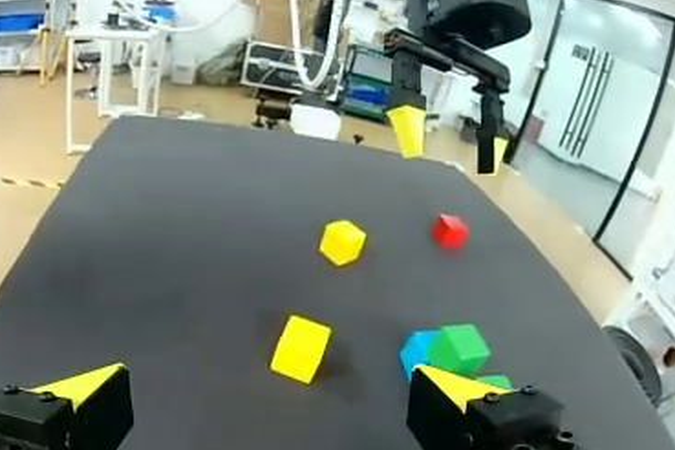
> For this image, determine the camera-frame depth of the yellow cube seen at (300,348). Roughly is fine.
0.25 m
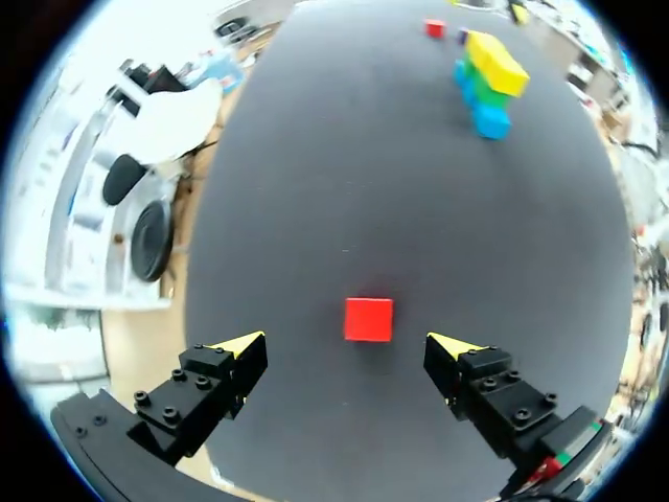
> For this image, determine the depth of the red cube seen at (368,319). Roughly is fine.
0.15 m
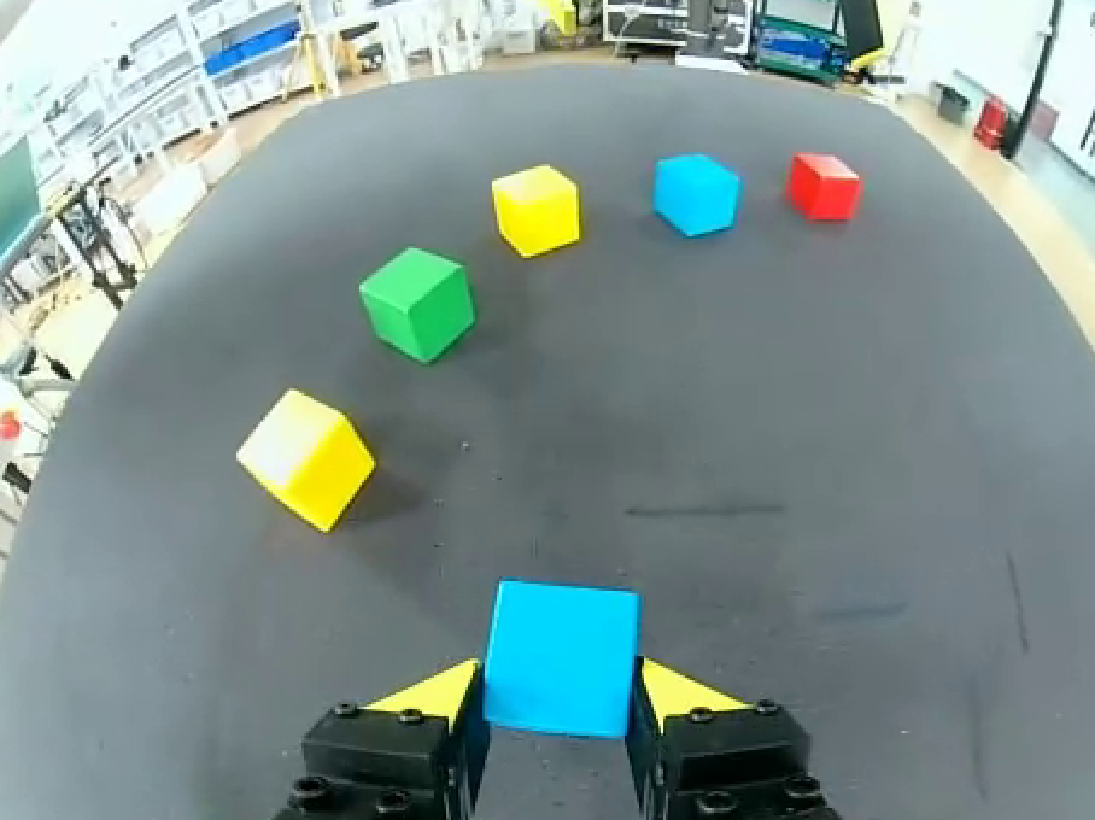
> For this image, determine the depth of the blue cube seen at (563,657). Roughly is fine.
0.10 m
